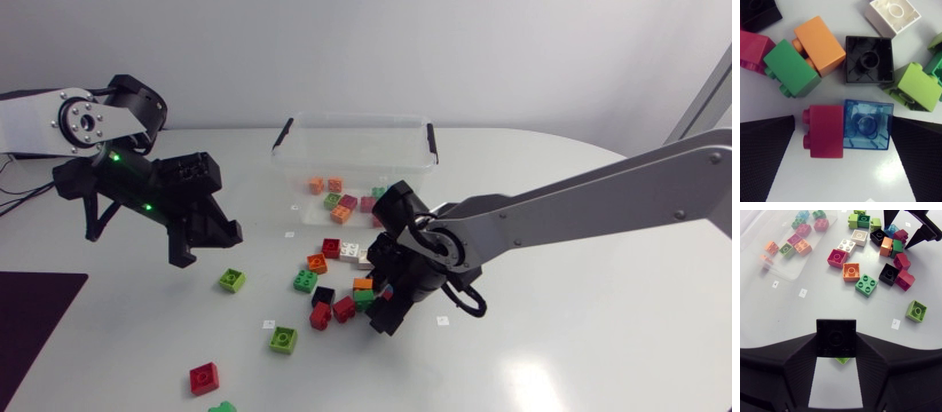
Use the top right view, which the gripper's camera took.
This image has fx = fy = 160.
Q1. How wide must the gripper open to fit around the red brick at (x=825, y=131), in inches?
A1. 0.8 inches

Q2. What's the distance from my viewpoint to the translucent blue brick at (x=869, y=124)?
A. 6.3 inches
B. 3.8 inches
A2. B

